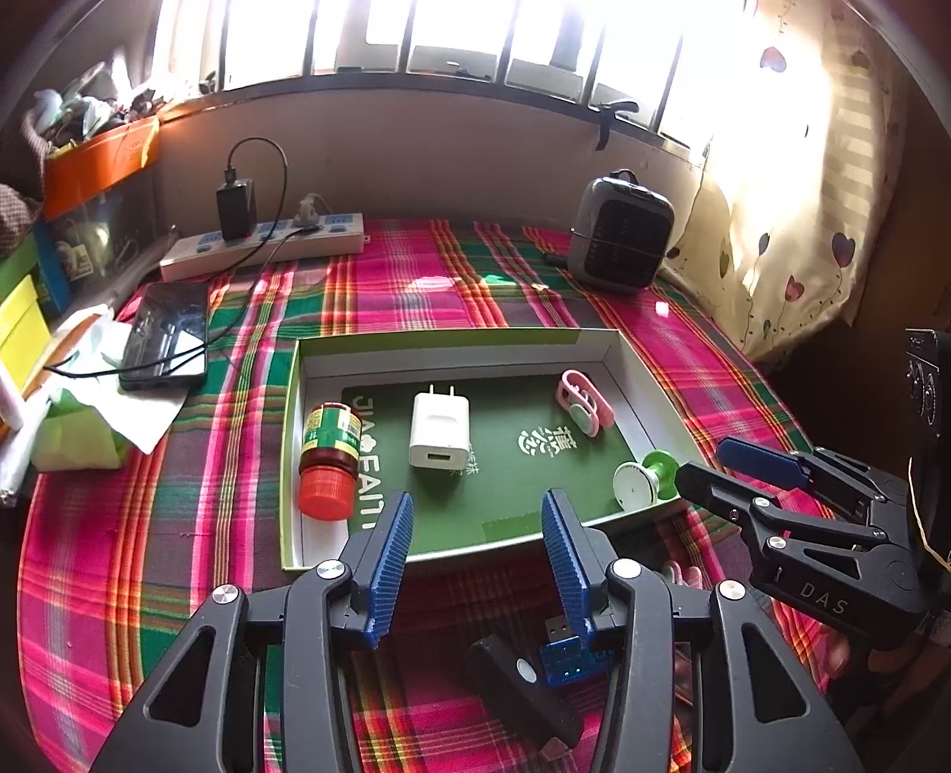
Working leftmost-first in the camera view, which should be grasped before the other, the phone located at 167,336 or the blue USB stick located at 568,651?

The phone

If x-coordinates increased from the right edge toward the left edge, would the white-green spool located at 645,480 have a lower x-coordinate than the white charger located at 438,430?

Yes

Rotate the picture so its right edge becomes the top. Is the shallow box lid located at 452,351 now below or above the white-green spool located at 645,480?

Below

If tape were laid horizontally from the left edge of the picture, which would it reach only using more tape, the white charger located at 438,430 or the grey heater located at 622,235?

The grey heater

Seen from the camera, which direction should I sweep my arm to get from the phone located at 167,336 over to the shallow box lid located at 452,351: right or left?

Right

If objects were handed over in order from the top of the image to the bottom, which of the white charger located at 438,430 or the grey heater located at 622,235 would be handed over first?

The grey heater

